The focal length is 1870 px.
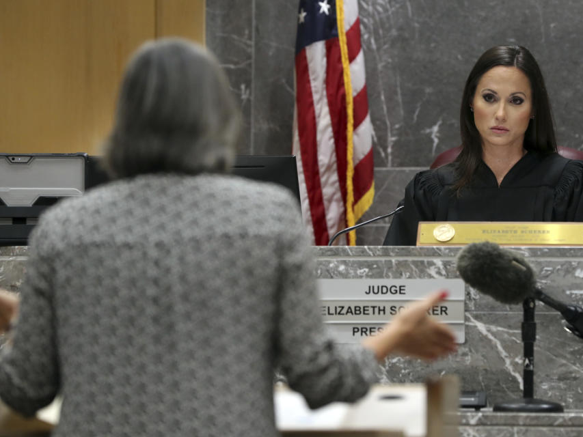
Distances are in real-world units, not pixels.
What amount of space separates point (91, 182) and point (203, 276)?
4074 mm

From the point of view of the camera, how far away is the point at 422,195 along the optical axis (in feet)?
25.0

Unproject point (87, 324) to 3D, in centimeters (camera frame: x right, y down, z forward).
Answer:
(-29, 15, 267)

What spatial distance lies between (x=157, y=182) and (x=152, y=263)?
0.55 feet

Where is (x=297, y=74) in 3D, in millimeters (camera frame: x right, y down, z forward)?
(35, -808, 10531)

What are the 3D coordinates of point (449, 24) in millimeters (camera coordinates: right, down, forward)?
(917, -1129, 10878)

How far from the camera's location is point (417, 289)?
5393 mm

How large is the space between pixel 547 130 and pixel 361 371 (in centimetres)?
486

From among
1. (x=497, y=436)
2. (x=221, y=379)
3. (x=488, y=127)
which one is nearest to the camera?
(x=221, y=379)

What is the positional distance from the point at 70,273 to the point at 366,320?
270 centimetres

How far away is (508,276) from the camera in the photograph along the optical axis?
4.48 meters

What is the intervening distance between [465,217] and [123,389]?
4826mm

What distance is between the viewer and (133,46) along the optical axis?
11.4 meters

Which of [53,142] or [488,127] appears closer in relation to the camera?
[488,127]

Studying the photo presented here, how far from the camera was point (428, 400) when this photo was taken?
2.77m

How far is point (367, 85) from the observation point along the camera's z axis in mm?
10975

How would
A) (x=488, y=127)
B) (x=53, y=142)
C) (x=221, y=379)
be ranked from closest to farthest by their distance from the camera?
1. (x=221, y=379)
2. (x=488, y=127)
3. (x=53, y=142)

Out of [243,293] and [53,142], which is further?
[53,142]

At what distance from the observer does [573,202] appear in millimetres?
7299

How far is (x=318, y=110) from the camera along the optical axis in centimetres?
1035

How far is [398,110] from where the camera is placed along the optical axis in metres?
11.0

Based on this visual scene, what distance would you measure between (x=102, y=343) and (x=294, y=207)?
36cm

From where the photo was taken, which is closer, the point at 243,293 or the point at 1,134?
the point at 243,293
